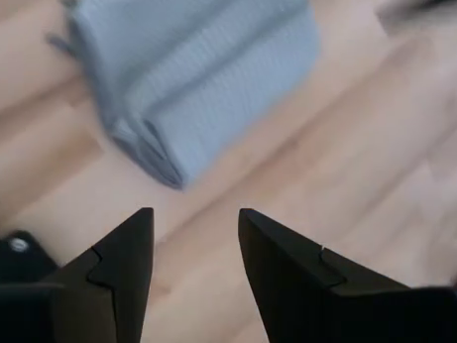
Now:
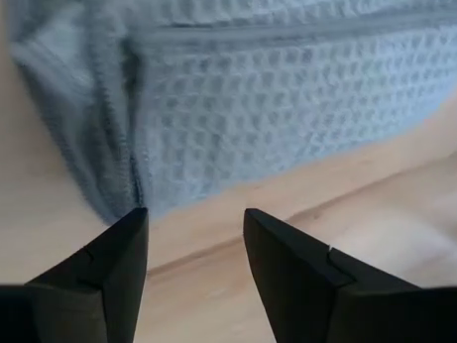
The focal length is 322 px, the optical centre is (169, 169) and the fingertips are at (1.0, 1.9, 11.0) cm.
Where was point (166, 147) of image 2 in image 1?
[180, 145]
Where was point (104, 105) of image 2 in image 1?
[146, 141]
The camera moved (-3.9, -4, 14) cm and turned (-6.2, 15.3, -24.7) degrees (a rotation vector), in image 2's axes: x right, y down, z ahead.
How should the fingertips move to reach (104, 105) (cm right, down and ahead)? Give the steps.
Same point in image 1: (146, 141)
Lens distortion: too large to triangulate
Estimated depth ~ 10.5 cm
Right of the camera = (x - centre x) * depth / focal length = (104 - 169) * 10.5 / 322 = -2.1 cm
Down from the camera = (y - centre y) * depth / focal length = (105 - 169) * 10.5 / 322 = -2.1 cm
From the fingertips = (right, down, depth) - fingertips = (-2.1, -2.1, 10.5) - (1.0, 1.9, 11.0) = (-3.1, -4.0, -0.5) cm
Would closing now pinch that exact spot? no
